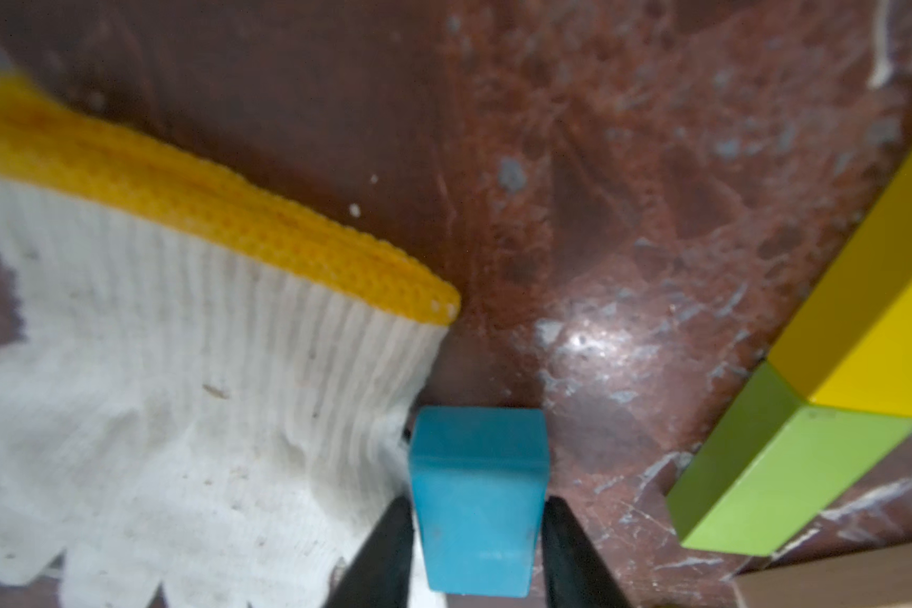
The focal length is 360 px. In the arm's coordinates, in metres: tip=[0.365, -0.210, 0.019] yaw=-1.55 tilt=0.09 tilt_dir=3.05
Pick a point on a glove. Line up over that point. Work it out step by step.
Glove: at (164, 384)
Where the gripper would land: (477, 516)
Gap right in the image ~ -0.064 m
Gap up in the image ~ 0.044 m
Image right, in the arm's axes = (cos(yaw), sin(yaw)) = (cos(-1.55), sin(-1.55)) = (0.021, -1.000)
Image up, in the arm's axes = (-sin(yaw), cos(yaw)) = (1.000, 0.021)
Move = gap right * image right + gap up * image up = -0.064 * (0.021, -1.000) + 0.044 * (1.000, 0.021) = (0.043, 0.065) m
Goal = tip + move = (0.365, -0.210) + (0.043, 0.065) = (0.408, -0.145) m
Length of the move = sqrt(0.043**2 + 0.065**2) = 0.078 m
Lined up before the move (within 0.02 m)? 0.078 >= 0.02, so no
